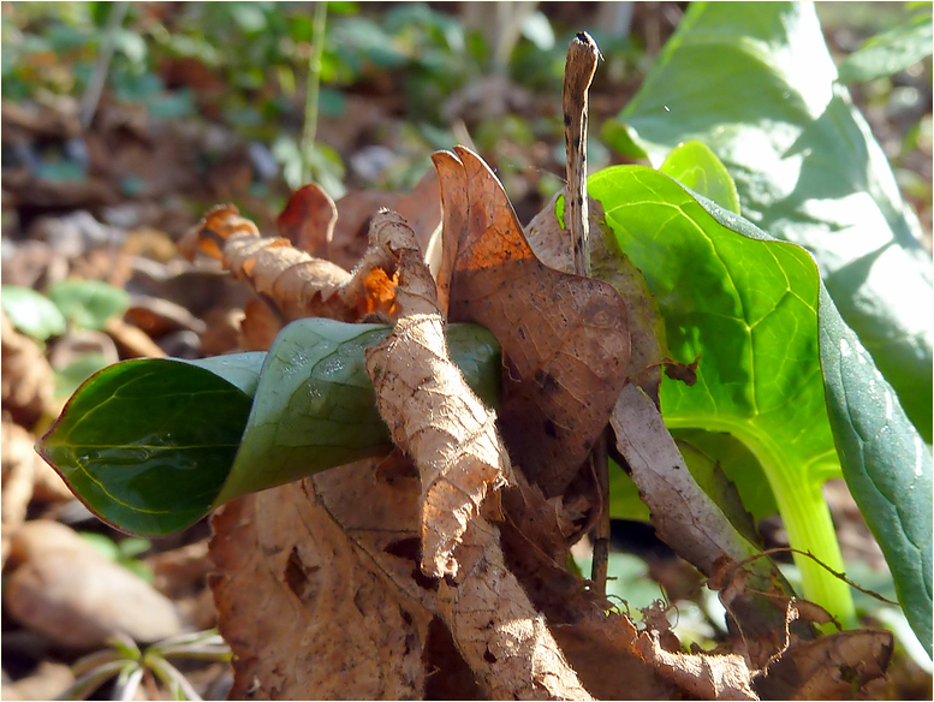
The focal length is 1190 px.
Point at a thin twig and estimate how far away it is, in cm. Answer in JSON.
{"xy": [581, 244], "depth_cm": 19.1}
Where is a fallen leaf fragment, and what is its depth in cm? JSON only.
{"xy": [430, 403], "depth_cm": 17.2}
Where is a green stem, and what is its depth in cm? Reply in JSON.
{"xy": [801, 522], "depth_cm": 23.3}
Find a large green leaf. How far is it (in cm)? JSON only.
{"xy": [768, 368], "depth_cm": 21.9}
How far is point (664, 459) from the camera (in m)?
0.197
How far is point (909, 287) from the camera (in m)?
0.244
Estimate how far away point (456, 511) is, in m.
0.164
